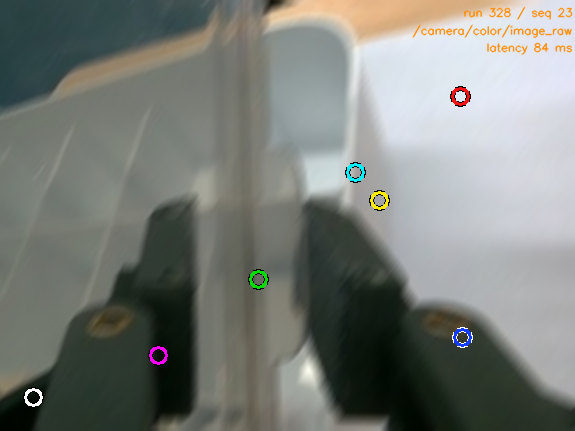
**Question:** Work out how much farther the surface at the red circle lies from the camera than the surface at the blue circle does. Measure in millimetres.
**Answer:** 195

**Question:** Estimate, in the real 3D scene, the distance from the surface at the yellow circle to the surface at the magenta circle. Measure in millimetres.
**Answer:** 155

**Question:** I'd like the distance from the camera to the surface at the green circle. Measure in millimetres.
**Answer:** 94

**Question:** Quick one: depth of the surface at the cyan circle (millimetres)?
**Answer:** 175

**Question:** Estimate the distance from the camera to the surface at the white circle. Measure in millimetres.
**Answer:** 62

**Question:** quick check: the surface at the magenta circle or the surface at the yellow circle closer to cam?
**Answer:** surface at the magenta circle

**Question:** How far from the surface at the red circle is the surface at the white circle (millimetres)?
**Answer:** 250

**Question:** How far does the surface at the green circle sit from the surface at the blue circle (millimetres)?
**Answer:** 37

